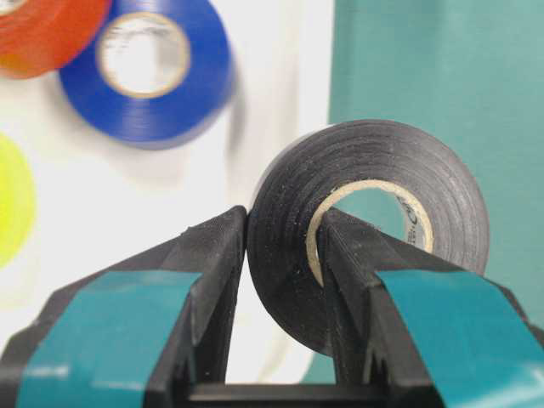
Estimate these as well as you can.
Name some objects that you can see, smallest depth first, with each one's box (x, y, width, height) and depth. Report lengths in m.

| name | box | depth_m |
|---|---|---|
| red tape roll | [0, 0, 111, 78] | 0.204 |
| blue tape roll | [60, 0, 174, 149] | 0.223 |

